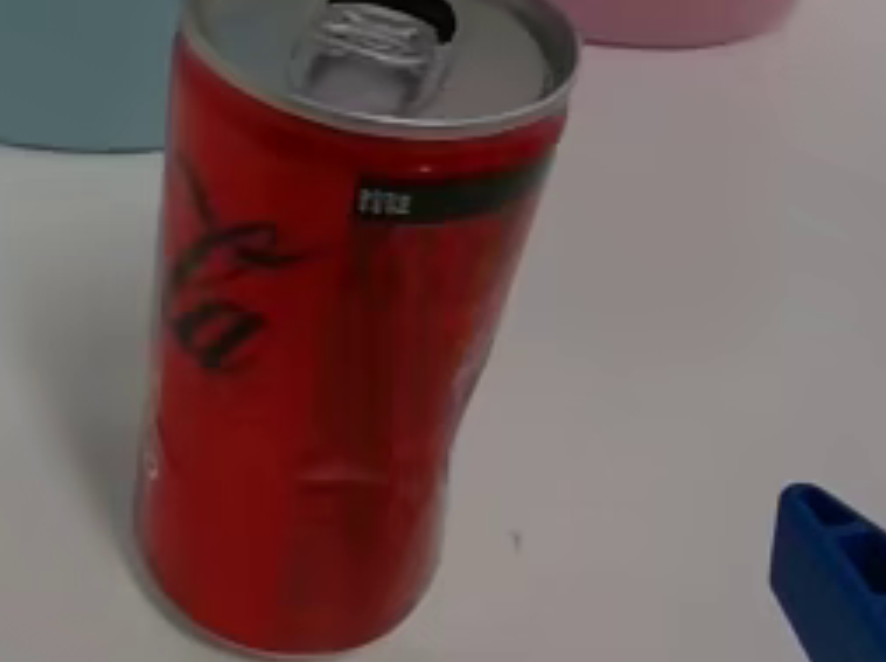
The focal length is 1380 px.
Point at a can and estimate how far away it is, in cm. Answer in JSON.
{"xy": [341, 288], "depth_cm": 16.7}
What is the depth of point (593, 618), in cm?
22.1
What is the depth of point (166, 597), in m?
0.213
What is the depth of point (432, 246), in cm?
16.4
